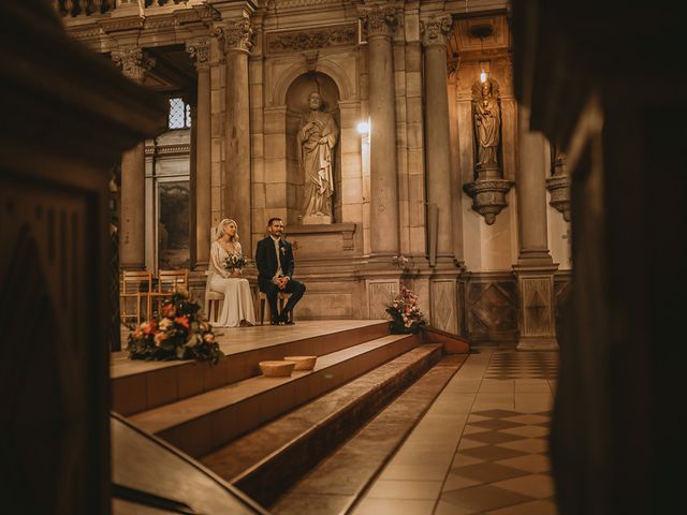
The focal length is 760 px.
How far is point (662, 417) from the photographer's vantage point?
1.03 metres

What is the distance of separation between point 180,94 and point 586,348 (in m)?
19.1

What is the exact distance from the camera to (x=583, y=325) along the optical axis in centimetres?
130

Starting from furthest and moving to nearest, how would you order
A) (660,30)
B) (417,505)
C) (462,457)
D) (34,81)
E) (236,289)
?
(236,289)
(462,457)
(417,505)
(34,81)
(660,30)

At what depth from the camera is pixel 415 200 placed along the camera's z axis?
14258 millimetres

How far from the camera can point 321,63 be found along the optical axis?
1497 cm

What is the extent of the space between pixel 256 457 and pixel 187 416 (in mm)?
441

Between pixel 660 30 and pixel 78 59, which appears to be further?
pixel 78 59

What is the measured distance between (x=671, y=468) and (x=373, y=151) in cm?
1308

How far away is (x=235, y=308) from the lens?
11.0 metres

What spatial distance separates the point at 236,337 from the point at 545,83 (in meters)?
7.43

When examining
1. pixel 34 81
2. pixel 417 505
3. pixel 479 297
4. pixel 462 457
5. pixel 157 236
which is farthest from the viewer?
pixel 157 236

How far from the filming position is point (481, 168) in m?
16.2

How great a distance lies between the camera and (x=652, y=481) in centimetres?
101

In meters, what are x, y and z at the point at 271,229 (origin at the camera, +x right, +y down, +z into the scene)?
(-1.10, -0.43, 11.47)

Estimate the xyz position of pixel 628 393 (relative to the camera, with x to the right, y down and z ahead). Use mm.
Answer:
(387, 184, 1026)

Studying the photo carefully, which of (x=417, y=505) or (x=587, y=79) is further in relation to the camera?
(x=417, y=505)

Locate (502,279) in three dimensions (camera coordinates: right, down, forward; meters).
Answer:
(3.41, 0.47, 16.17)

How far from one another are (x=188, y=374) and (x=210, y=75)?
11.3 metres

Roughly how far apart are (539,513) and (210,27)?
44.2 feet

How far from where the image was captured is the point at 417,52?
1440 centimetres

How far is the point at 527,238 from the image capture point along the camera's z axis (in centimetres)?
1440

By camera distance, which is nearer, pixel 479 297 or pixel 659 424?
pixel 659 424
